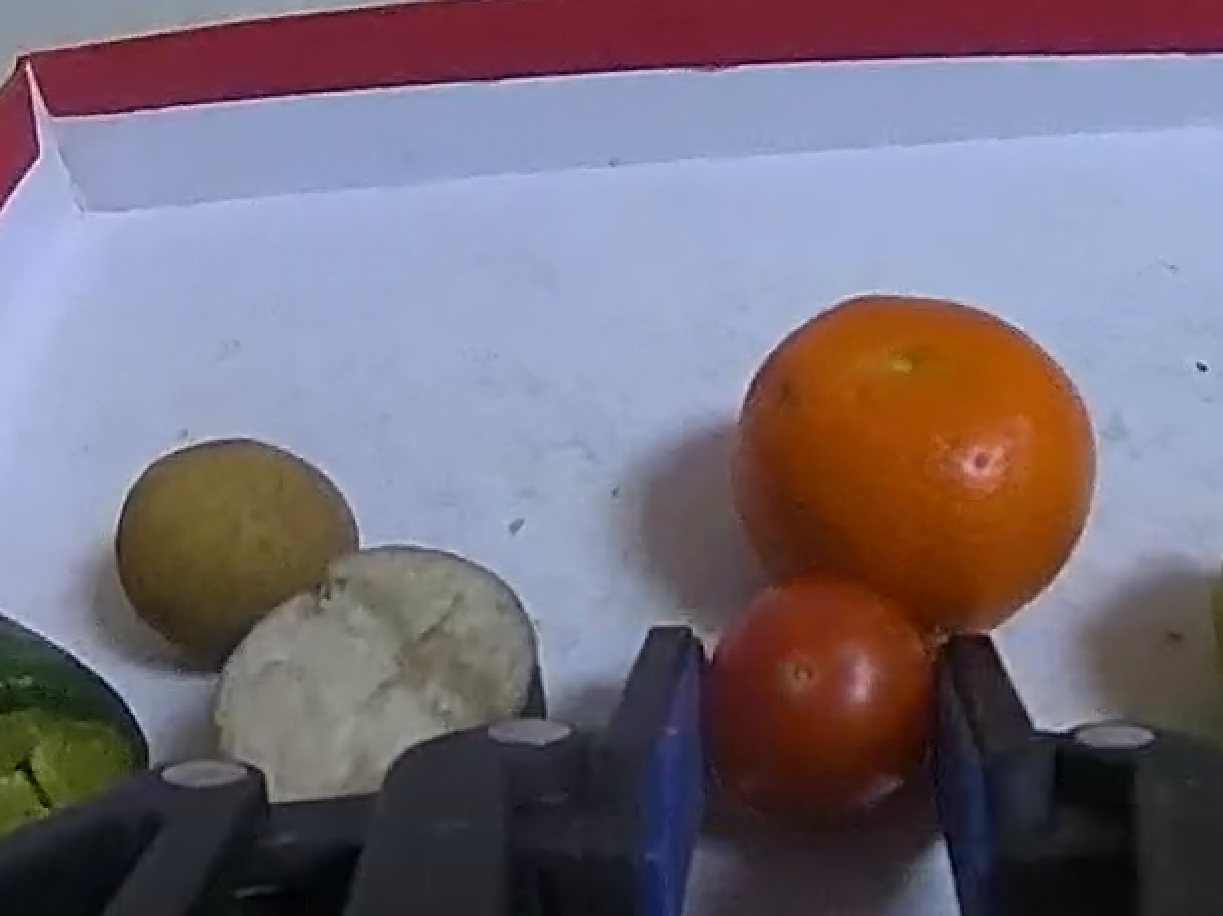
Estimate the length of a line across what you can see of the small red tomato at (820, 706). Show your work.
Actual span ≈ 2.4 cm
Edges: (813, 819), (828, 581)
Apparent span = √((828 - 813)² + (819 - 581)²) = 238 px
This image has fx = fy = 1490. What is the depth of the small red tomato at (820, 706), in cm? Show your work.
Distance = focal length × actual span / apparent span = 1490 × 2.4 / 238 = 15.0 cm
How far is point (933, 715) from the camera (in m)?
0.139
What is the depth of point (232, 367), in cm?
22.2
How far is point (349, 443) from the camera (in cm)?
20.8
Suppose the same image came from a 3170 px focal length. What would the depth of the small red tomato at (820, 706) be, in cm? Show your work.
Distance = focal length × actual span / apparent span = 3170 × 2.4 / 238 = 32.0 cm
